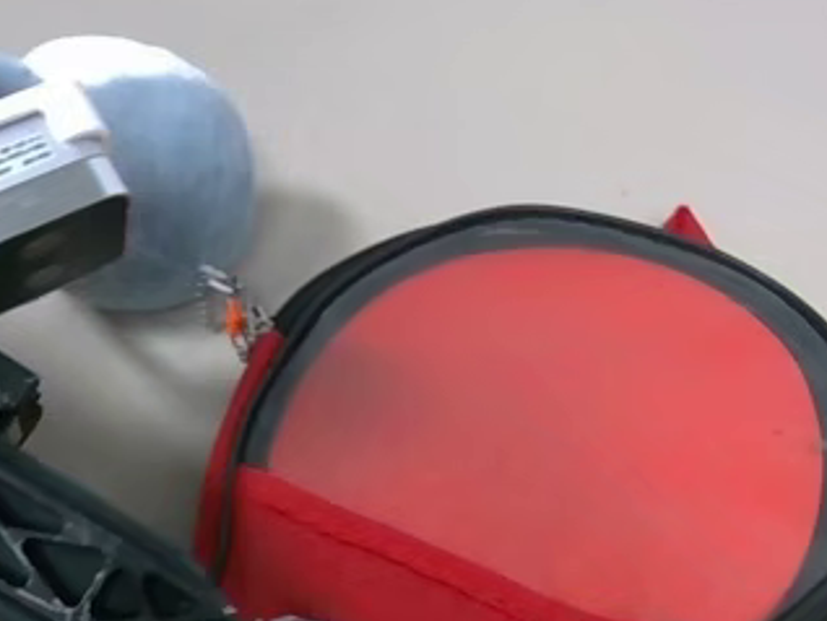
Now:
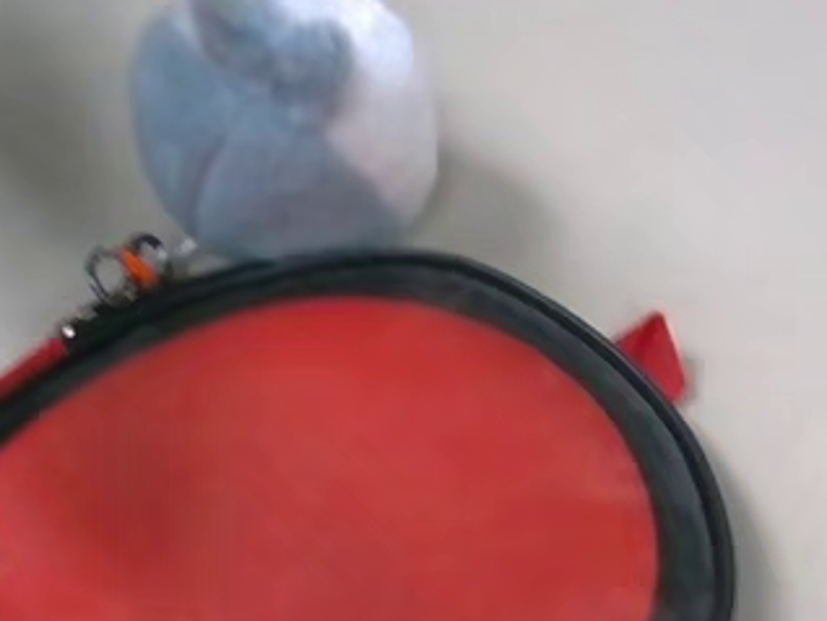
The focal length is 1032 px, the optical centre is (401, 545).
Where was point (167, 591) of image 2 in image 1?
out of view
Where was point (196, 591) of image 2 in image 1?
out of view
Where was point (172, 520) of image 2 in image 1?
out of view
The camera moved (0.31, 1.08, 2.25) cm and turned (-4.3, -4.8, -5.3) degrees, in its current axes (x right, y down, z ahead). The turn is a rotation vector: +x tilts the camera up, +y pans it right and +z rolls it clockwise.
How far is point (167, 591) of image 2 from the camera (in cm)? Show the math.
In image 1: out of view, so can't triangulate
Estimated depth: about 22.6 cm
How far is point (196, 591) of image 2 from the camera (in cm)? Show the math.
In image 1: out of view, so can't triangulate
Estimated depth: about 22.5 cm
